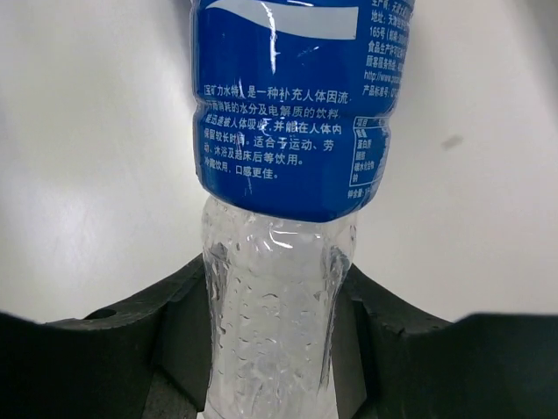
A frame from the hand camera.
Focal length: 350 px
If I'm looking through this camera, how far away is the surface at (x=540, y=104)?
0.430 m

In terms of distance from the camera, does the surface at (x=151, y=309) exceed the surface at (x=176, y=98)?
No

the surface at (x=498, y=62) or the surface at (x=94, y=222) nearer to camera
The surface at (x=94, y=222)

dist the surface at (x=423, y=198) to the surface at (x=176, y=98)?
0.304 m

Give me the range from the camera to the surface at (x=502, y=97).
0.424 m

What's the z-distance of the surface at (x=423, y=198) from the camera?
0.401 m

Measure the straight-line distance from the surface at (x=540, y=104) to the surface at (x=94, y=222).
0.554 m

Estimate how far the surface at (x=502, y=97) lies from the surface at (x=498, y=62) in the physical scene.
0.045 m

